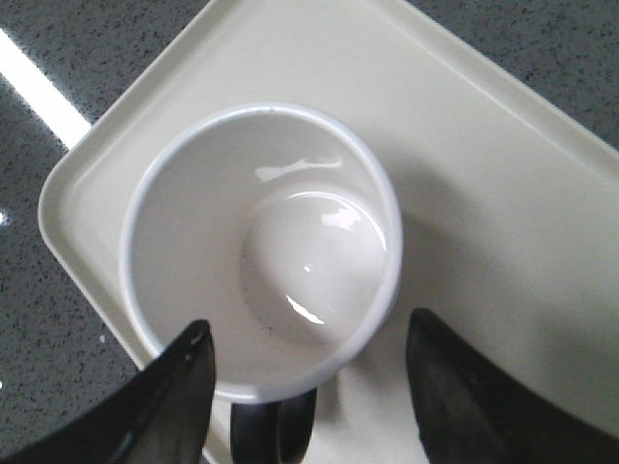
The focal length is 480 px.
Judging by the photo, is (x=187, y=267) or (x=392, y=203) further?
(x=187, y=267)

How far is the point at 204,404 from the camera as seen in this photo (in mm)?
100

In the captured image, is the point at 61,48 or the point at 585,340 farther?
the point at 61,48

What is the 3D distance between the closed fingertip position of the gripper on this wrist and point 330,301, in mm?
105

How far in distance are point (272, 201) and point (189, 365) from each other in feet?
0.432

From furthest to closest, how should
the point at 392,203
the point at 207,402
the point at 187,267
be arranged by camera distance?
the point at 187,267 → the point at 392,203 → the point at 207,402

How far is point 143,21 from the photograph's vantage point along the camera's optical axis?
287 millimetres

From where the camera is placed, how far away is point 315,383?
0.138 m

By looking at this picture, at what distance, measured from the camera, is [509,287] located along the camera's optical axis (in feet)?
0.690

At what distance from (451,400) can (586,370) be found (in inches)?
5.74

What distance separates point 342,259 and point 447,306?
5.1cm

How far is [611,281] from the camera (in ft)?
0.661

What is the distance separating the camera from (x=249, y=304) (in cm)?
21.9

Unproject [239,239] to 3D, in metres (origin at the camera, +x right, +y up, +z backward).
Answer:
(-0.031, -0.008, -0.217)

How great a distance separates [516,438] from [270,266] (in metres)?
0.168

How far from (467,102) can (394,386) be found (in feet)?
0.449

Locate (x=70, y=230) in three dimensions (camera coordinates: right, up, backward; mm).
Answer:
(-132, -5, -268)

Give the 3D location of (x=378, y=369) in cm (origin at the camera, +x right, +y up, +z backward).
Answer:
(3.3, -6.7, -21.6)

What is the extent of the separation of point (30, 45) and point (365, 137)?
0.225 meters

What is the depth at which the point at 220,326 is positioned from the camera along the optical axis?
7.34 inches

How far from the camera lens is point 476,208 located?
22.0 centimetres

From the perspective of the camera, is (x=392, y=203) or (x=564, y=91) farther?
(x=564, y=91)

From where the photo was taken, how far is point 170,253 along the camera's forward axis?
0.175 metres

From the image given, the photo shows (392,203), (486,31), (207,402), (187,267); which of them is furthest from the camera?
(486,31)

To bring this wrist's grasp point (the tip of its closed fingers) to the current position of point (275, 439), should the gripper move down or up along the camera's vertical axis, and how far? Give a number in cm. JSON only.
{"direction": "down", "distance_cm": 3.8}

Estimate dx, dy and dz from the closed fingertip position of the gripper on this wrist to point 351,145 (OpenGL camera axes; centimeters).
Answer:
(1.1, 5.5, -3.2)

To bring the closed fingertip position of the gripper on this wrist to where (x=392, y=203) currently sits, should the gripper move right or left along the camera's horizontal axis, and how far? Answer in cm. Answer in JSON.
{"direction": "right", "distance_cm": 2.3}
